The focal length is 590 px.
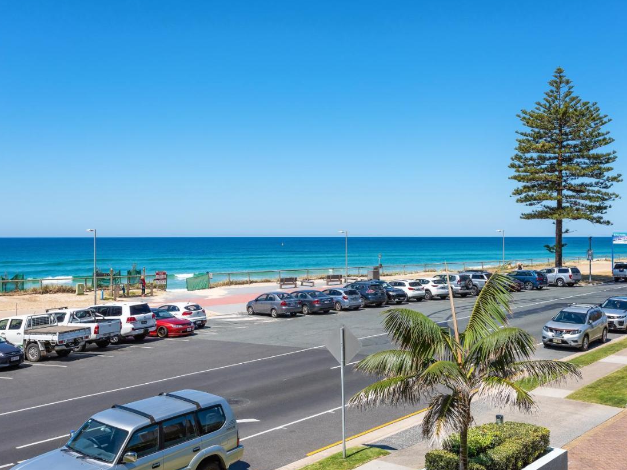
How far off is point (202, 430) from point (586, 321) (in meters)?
18.6

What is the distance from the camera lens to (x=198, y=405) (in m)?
10.1

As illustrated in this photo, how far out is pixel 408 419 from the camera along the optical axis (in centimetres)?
1458

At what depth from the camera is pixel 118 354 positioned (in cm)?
2468

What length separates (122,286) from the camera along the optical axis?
47146 millimetres

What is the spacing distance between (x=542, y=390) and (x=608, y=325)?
12.1 meters

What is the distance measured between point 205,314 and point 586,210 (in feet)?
139

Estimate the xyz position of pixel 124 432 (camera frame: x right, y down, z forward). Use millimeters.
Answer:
(-2890, 3026, 9067)

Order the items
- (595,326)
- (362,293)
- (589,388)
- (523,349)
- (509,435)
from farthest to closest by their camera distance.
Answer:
(362,293), (595,326), (589,388), (509,435), (523,349)

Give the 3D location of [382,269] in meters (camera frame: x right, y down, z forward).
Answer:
(8.02, 4.08, 68.09)

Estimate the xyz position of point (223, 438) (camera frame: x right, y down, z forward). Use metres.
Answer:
(-1.54, 3.51, 10.13)

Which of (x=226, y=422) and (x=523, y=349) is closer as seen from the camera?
(x=523, y=349)

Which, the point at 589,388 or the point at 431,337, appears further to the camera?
the point at 589,388

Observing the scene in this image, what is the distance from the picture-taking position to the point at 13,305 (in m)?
40.8

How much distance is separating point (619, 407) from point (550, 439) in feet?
11.6

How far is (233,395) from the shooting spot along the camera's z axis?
16.8 meters

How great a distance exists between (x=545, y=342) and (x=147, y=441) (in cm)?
1845

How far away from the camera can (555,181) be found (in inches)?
2309

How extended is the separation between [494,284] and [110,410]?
21.7 feet

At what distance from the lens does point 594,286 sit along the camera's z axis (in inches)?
2031

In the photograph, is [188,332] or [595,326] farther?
[188,332]

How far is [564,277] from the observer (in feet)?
171

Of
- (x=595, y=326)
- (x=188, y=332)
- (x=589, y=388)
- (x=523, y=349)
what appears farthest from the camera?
(x=188, y=332)
